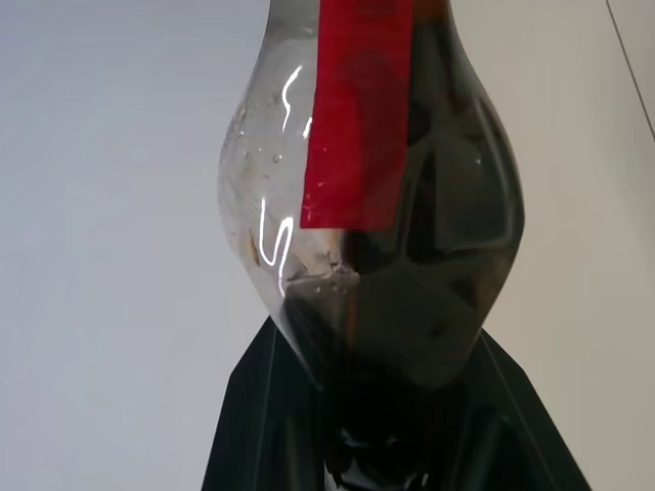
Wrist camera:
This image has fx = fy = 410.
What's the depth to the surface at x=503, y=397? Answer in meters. 0.067 m
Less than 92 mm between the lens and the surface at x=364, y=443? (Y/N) Y
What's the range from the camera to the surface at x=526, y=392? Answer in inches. 2.7 in
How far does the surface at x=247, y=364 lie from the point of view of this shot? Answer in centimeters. 6.9 cm
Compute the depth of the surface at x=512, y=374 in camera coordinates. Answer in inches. 2.8 in
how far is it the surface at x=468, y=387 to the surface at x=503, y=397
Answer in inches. 0.2 in
